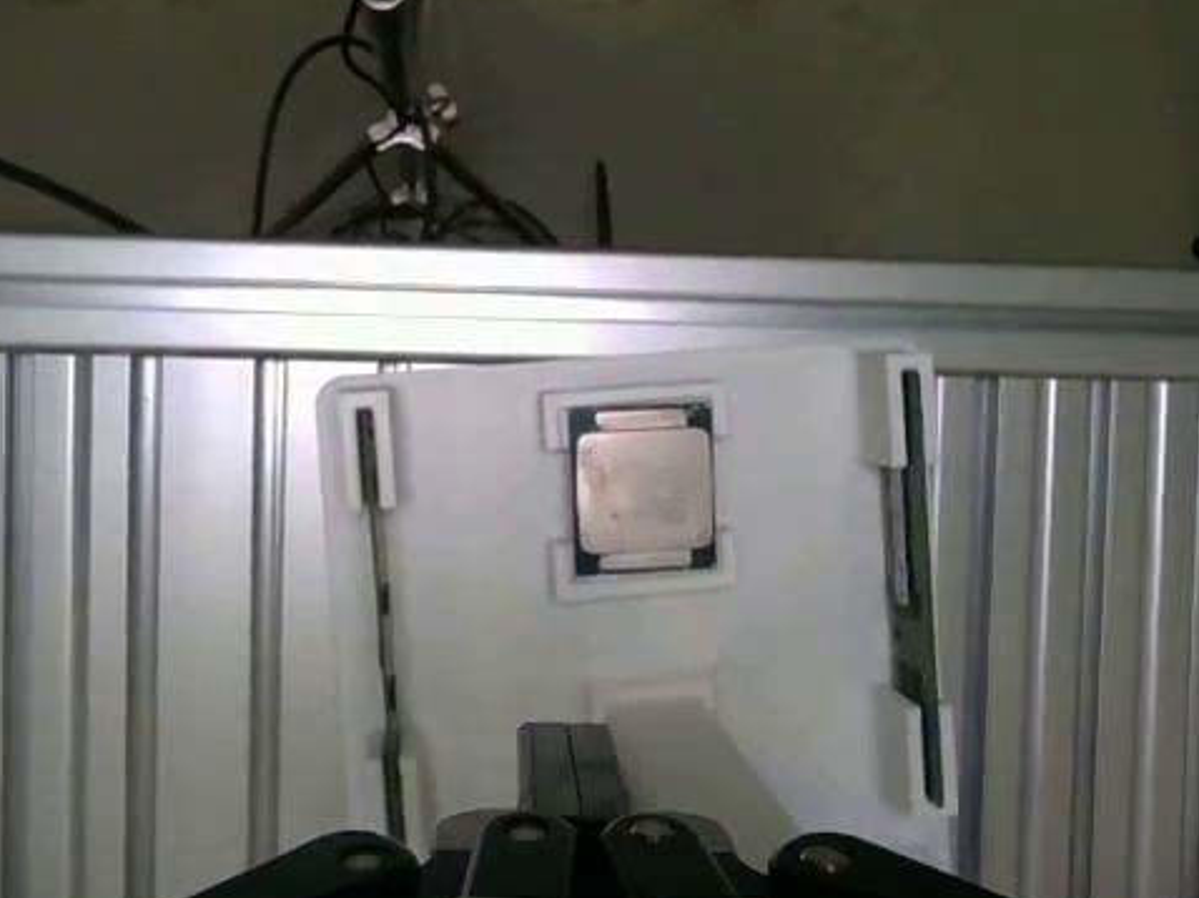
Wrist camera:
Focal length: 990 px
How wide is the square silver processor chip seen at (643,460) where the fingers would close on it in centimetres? 4.2
